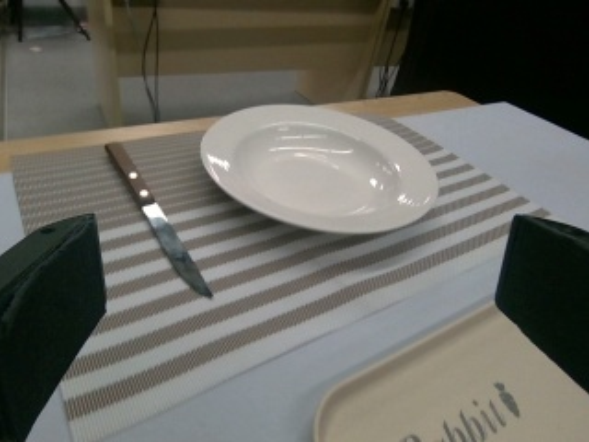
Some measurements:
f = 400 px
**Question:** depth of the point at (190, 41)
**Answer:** That's 1489 mm.

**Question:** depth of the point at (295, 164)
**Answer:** That's 403 mm.

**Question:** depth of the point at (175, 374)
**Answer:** That's 217 mm.

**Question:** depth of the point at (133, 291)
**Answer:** That's 254 mm.

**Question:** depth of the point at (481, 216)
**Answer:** That's 401 mm.

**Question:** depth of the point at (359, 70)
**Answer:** That's 1907 mm.

